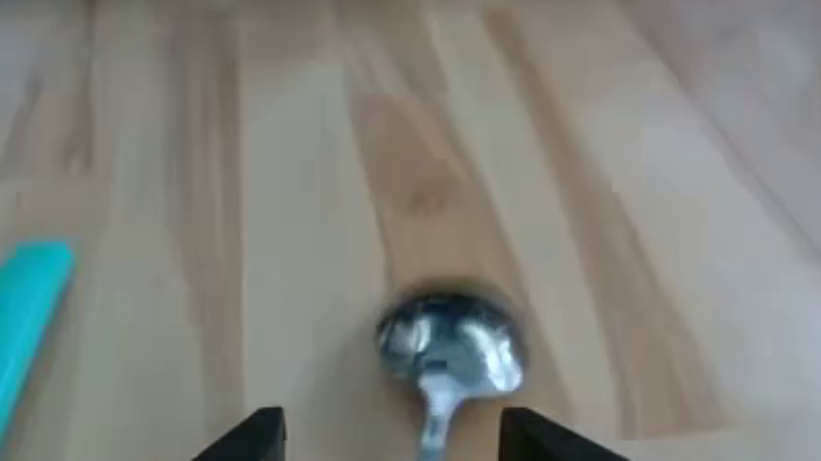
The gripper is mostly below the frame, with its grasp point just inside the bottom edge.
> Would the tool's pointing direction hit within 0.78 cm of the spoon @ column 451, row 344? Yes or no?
No
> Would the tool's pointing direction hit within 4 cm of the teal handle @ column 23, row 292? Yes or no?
No
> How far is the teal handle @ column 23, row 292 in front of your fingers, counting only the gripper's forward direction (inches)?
~3.2 in
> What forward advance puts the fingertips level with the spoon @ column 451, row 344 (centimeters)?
~6.0 cm
